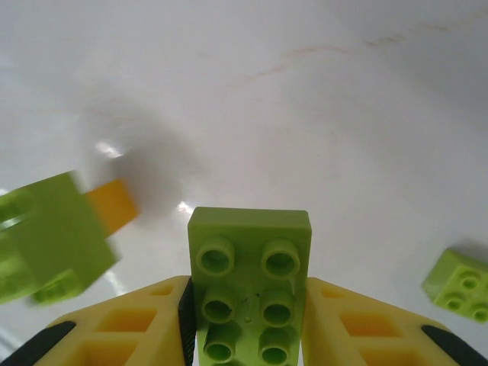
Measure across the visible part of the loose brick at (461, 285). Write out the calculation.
Real size ≈ 3.6 cm
Opposite edges: (451, 311), (473, 257)
Size in the image = √((473 − 451)² + (311 − 257)²) = 58 px
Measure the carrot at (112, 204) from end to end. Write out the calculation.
Real size ≈ 3.1 cm
Opposite edges: (103, 185), (123, 225)
Size in the image = √((123 − 103)² + (225 − 185)²) = 45 px
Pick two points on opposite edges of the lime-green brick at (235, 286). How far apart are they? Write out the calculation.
Real size ≈ 3.1 cm
Opposite edges: (194, 286), (305, 286)
Size in the image = 305 − 194 = 111 px
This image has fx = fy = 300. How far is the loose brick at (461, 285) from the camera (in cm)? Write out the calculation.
Distance from the camera = focal length × real size ÷ size in the image = 300 × 3.6 ÷ 58 = 18.6 cm
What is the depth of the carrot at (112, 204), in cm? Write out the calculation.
Distance from the camera = focal length × real size ÷ size in the image = 300 × 3.1 ÷ 45 = 20.7 cm
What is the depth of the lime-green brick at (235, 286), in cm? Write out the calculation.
Distance from the camera = focal length × real size ÷ size in the image = 300 × 3.1 ÷ 111 = 8.4 cm
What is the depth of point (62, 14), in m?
0.193
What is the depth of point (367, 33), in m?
0.165
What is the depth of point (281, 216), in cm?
8.2
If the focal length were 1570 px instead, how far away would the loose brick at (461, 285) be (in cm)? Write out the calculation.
Distance from the camera = focal length × real size ÷ size in the image = 1570 × 3.6 ÷ 58 = 97.4 cm
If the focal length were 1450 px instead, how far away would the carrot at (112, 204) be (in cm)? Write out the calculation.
Distance from the camera = focal length × real size ÷ size in the image = 1450 × 3.1 ÷ 45 = 99.9 cm
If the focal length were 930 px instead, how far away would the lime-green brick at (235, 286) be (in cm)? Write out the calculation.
Distance from the camera = focal length × real size ÷ size in the image = 930 × 3.1 ÷ 111 = 26.0 cm
